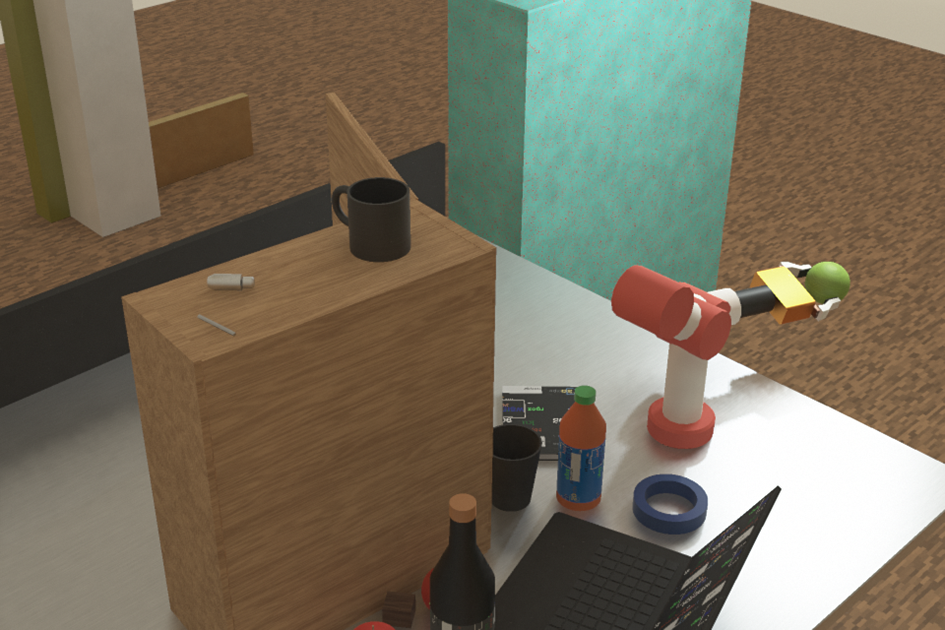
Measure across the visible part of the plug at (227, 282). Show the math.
Physical span ≈ 5.2 cm
Endpoints: (208, 282), (254, 282)
Span in pixels = 254 - 208 = 46 px
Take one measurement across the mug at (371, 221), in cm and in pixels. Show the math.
Physical span ≈ 10.4 cm
Endpoints: (371, 178), (371, 261)
Span in pixels = 261 - 178 = 83 px
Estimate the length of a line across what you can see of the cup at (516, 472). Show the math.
Physical span ≈ 12.4 cm
Endpoints: (516, 510), (517, 424)
Span in pixels = sqrt((517 - 516)^2 + (510 - 424)^2) = 86 px
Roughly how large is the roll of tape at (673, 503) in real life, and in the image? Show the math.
Physical span ≈ 10.5 cm
Endpoints: (633, 499), (707, 508)
Span in pixels = sqrt((707 - 633)^2 + (508 - 499)^2) = 75 px
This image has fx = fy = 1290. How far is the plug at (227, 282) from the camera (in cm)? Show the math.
Depth = focal length * physical span / span in pixels = 1290 * 5.2 / 46 = 145.8 cm
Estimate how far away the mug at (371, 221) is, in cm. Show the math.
Depth = focal length * physical span / span in pixels = 1290 * 10.4 / 83 = 161.6 cm
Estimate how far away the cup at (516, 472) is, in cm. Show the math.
Depth = focal length * physical span / span in pixels = 1290 * 12.4 / 86 = 186.0 cm
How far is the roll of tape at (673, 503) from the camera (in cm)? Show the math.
Depth = focal length * physical span / span in pixels = 1290 * 10.5 / 75 = 180.6 cm
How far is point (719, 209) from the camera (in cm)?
332.4
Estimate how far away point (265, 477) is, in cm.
147.0
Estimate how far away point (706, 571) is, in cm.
163.8
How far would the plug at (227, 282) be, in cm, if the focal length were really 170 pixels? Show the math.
Depth = focal length * physical span / span in pixels = 170 * 5.2 / 46 = 19.2 cm
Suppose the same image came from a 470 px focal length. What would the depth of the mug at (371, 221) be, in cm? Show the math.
Depth = focal length * physical span / span in pixels = 470 * 10.4 / 83 = 58.9 cm
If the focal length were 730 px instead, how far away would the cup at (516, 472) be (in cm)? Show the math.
Depth = focal length * physical span / span in pixels = 730 * 12.4 / 86 = 105.3 cm
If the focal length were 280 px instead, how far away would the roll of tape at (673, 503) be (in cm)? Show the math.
Depth = focal length * physical span / span in pixels = 280 * 10.5 / 75 = 39.2 cm
